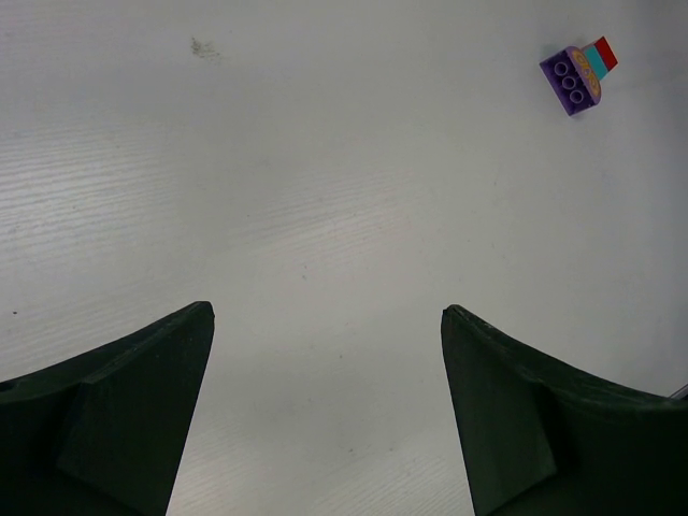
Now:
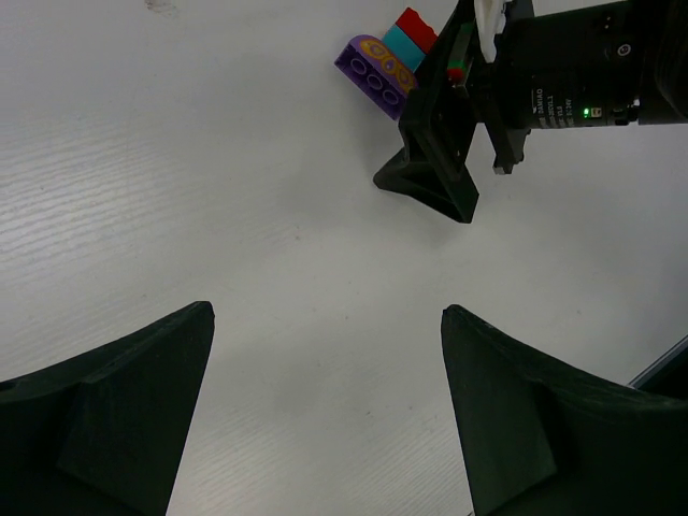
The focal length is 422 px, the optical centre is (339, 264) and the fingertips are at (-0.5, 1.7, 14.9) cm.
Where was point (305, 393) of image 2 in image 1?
[293, 425]
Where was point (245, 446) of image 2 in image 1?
[231, 472]
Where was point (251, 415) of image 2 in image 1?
[239, 442]
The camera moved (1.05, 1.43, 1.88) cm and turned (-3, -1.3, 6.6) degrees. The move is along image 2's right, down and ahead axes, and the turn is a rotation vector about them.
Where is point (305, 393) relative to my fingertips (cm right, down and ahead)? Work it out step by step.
Same point in image 1: (293, 425)
Lens distortion: small
Without the rotation = (293, 425) rotated by (3, 1.3, -6.6) degrees = (321, 404)
Disparity in x = 321 − 305 = 16 px
Pixels from centre = 321 − 339 = -18 px
Depth = (focal length × move right − pixels from centre × move ahead) / disparity = (422 × 1.05 − (-18) × 1.88) / 16 = (443.1 − (-33.84)) / 16 = 476.94 / 16 = 29.8 cm
Right of the camera = (x − centre x) × depth / focal length = (305 − 339) × 29.8 / 422 = -2.4 cm
Down from the camera = (y − centre y) × depth / focal length = (393 − 264) × 29.8 / 422 = 9.1 cm
Offset = (right, down, depth) − fingertips = (-2.4, 9.1, 29.8) − (-0.5, 1.7, 14.9) = (-1.9, 7.4, 14.9) cm
Is that point where the fingertips would close? no
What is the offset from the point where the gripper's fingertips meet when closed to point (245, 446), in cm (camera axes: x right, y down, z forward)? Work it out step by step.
Same point in image 1: (231, 472)
Lens distortion: small
Without the rotation = (231, 472) rotated by (3, 1.3, -6.6) degrees = (266, 454)
Disparity in x = 266 − 245 = 21 px
Pixels from centre = 266 − 339 = -73 px
Depth = (focal length × move right − pixels from centre × move ahead) / disparity = (422 × 1.05 − (-73) × 1.88) / 21 = (443.1 − (-137.24)) / 21 = 580.34 / 21 = 27.6 cm
Right of the camera = (x − centre x) × depth / focal length = (245 − 339) × 27.6 / 422 = -6.1 cm
Down from the camera = (y − centre y) × depth / focal length = (446 − 264) × 27.6 / 422 = 11.9 cm
Offset = (right, down, depth) − fingertips = (-6.1, 11.9, 27.6) − (-0.5, 1.7, 14.9) = (-5.6, 10.2, 12.7) cm
Is that point where the fingertips would close? no
